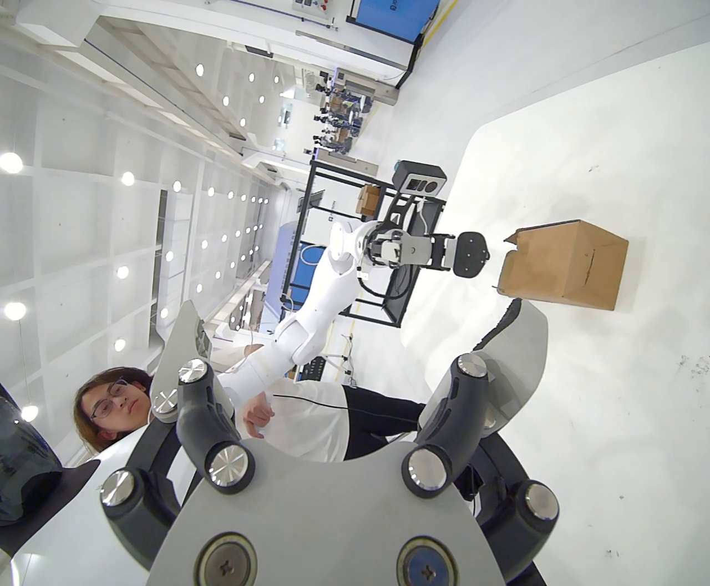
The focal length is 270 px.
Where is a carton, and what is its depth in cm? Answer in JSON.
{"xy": [564, 271], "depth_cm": 26.9}
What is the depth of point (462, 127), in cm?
216.4
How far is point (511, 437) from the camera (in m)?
0.368
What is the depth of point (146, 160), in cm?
369.6
